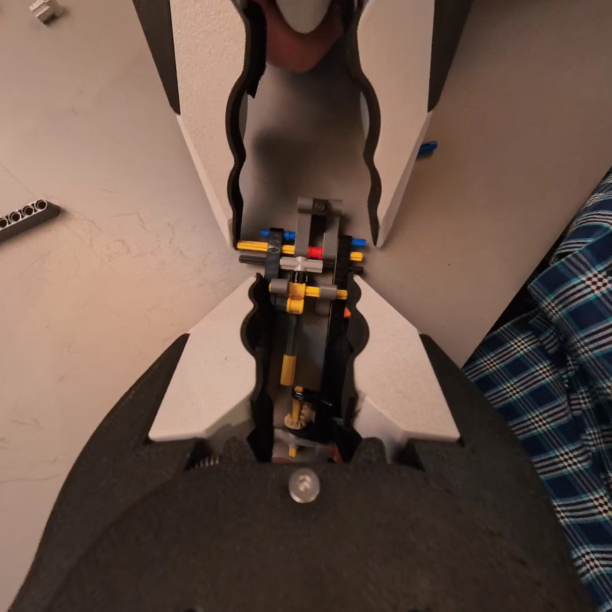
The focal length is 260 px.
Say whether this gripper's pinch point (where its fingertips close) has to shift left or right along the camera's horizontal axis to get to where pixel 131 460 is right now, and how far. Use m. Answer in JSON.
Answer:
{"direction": "left", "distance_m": 0.038}

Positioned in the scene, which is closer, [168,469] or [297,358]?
[168,469]

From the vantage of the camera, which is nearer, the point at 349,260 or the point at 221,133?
the point at 221,133

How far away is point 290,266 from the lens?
5.67 inches

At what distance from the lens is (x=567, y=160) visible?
0.158 metres

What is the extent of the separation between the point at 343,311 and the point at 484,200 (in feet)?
0.368

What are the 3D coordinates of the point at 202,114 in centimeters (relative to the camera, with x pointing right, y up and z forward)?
(-4.1, 7.6, 10.2)

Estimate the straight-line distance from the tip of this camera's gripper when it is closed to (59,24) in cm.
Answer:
22.7

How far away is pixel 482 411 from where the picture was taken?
6.6 centimetres

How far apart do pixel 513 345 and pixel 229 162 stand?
0.675 feet

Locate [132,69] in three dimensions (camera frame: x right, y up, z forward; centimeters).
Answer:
(-10.9, 14.9, 16.2)

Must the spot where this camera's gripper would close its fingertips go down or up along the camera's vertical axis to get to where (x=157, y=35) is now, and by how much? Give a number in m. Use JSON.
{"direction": "up", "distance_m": 0.077}

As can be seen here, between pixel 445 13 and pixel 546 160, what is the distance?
12.8cm

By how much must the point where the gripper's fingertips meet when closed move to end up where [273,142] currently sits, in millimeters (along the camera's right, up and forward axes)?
(-20, 86, 8)

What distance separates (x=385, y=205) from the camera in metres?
0.124

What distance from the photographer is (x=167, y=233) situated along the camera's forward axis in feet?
0.511

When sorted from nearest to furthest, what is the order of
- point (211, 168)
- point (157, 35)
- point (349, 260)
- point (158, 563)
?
point (158, 563)
point (157, 35)
point (211, 168)
point (349, 260)

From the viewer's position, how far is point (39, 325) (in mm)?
152

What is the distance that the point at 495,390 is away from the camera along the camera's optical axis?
17.3 centimetres

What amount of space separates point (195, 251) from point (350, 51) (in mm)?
120

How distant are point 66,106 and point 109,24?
6.0 centimetres

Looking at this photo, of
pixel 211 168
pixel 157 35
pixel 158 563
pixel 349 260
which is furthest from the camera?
pixel 349 260

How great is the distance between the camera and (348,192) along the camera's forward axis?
0.158 metres

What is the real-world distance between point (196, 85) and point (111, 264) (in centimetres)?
11.1

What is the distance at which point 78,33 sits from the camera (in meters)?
0.163

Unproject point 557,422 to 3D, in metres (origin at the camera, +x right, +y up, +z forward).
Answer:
(0.144, -0.067, 0.147)
